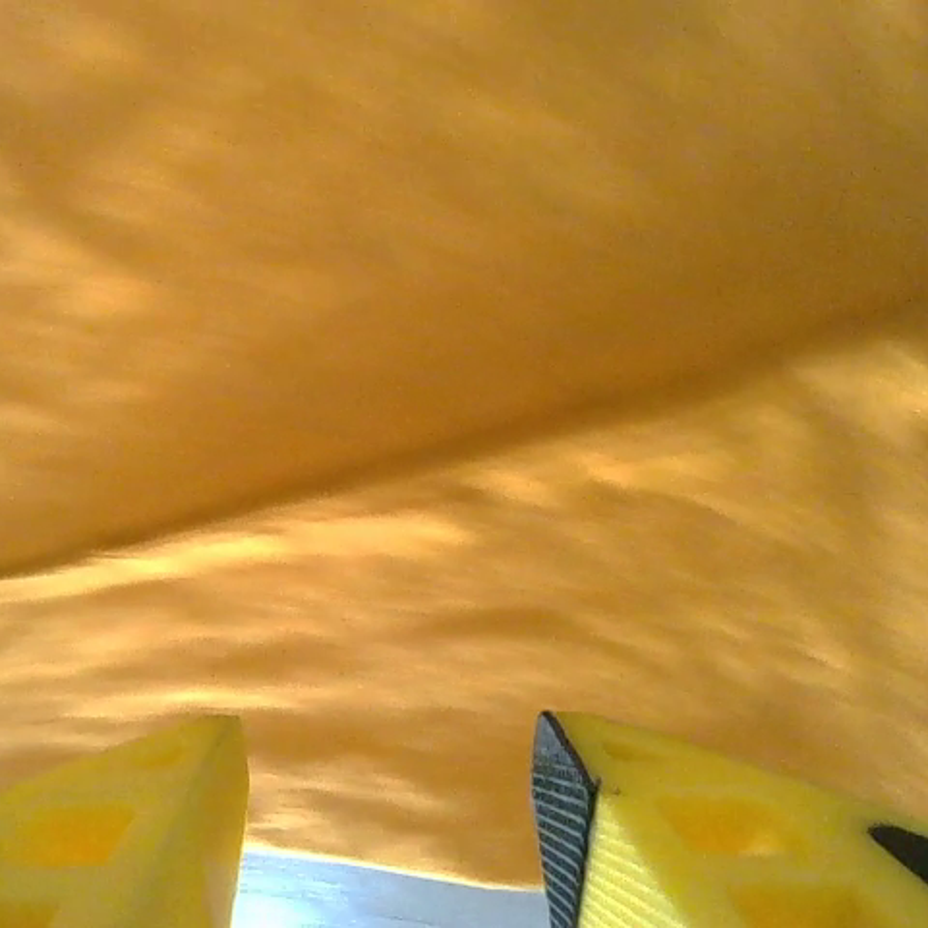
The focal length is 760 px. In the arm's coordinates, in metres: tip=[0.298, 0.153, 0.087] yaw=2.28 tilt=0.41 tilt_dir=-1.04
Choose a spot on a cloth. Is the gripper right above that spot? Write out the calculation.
Cloth: pixel (387, 387)
Going straight down, the gripper lands at: (528, 513)
Gap right in the image ≈ -0.030 m
Gap up in the image ≈ 0.025 m
Image right, in the arm's axes = (cos(yaw), sin(yaw)) = (cos(2.28), sin(2.28)) = (-0.651, 0.759)
Image up, in the arm's axes = (-sin(yaw), cos(yaw)) = (-0.759, -0.651)
Move = gap right · image right + gap up · image up = -0.030 · (-0.651, 0.759) + 0.025 · (-0.759, -0.651) = (0.001, -0.039) m
Target = tip + move = (0.298, 0.153) + (0.001, -0.039) = (0.299, 0.114) m
Length of the move = √(0.001² + (-0.039)²) = 0.039 m
Lined up (within 0.02 m)? 0.039 ≥ 0.02, so no
